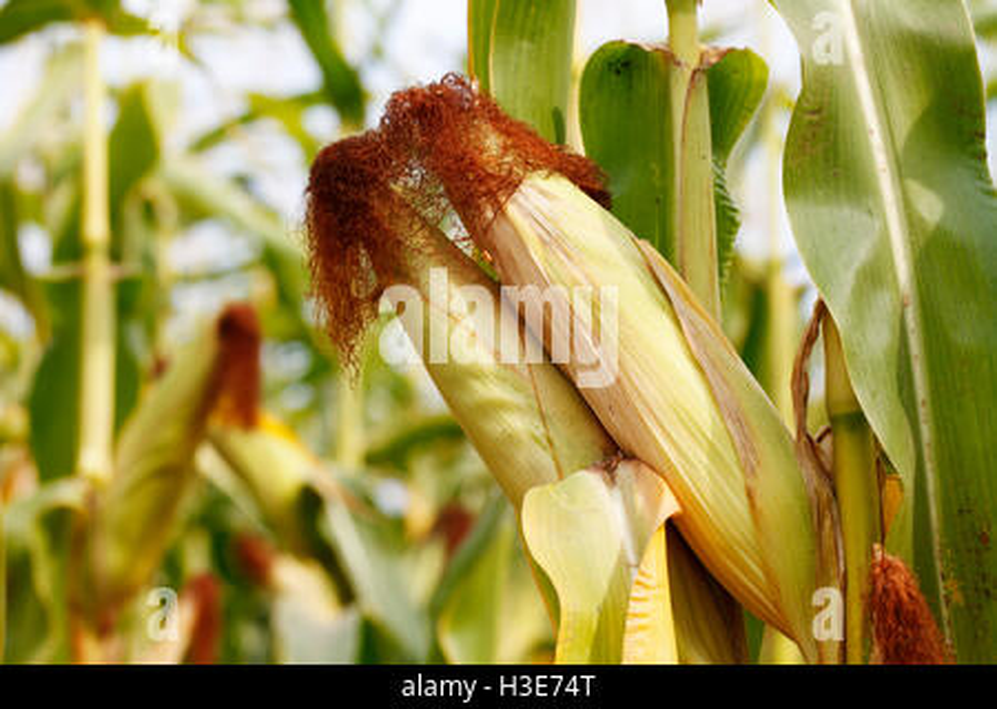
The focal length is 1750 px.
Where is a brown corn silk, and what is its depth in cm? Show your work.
Position in the image: (902, 617)
Edges: (876, 546), (920, 663)
Size in the image = √((920 − 876)² + (663 − 546)²) = 125 px
True size ≈ 4.7 cm
Distance from the camera = focal length × true size / size in the image = 1750 × 4.7 / 125 = 65.8 cm
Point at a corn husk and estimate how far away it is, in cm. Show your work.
Position in the image: (490, 386)
Edges: (322, 156), (716, 661)
Size in the image = √((716 − 322)² + (661 − 156)²) = 641 px
True size ≈ 26.7 cm
Distance from the camera = focal length × true size / size in the image = 1750 × 26.7 / 641 = 72.9 cm
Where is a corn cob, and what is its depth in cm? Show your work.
Position in the image: (652, 335)
Edges: (430, 87), (816, 659)
Size in the image = √((816 − 430)² + (659 − 87)²) = 690 px
True size ≈ 28.1 cm
Distance from the camera = focal length × true size / size in the image = 1750 × 28.1 / 690 = 71.3 cm
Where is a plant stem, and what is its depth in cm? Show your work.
Position in the image: (96, 282)
Edges: (96, 21), (96, 477)
Size in the image = 477 − 21 = 456 px
True size ≈ 33.4 cm
Distance from the camera = focal length × true size / size in the image = 1750 × 33.4 / 456 = 128.2 cm
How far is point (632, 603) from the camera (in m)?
0.674
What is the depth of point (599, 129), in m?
0.823
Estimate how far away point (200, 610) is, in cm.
157.0
